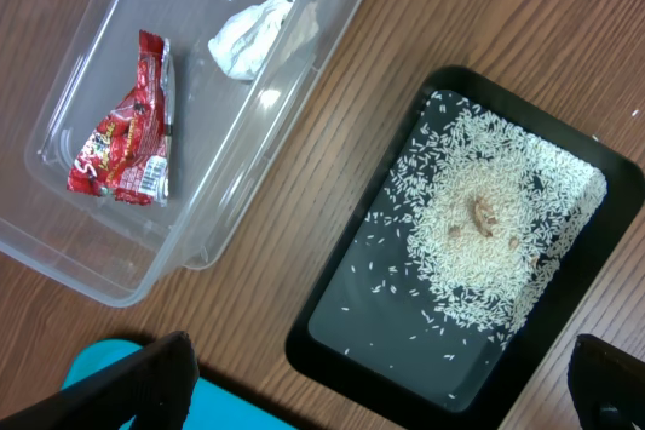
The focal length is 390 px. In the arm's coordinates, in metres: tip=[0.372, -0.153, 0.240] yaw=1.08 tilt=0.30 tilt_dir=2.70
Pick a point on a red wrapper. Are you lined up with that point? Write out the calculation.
Red wrapper: pixel (121, 162)
Spot straight below the gripper: (385, 213)
Offset right in the picture ~ -0.206 m
Offset up in the picture ~ 0.043 m
Picture right, in the arm's axes = (cos(yaw), sin(yaw)) = (cos(1.08), sin(1.08)) = (0.471, 0.882)
Picture up, in the arm's axes = (-sin(yaw), cos(yaw)) = (-0.882, 0.471)
Move = offset right * picture right + offset up * picture up = -0.206 * (0.471, 0.882) + 0.043 * (-0.882, 0.471) = (-0.135, -0.161) m
Target = tip + move = (0.372, -0.153) + (-0.135, -0.161) = (0.237, -0.314) m
Length of the move = sqrt((-0.135)**2 + (-0.161)**2) = 0.210 m
Lined up (within 0.02 m)? 0.210 >= 0.02, so no
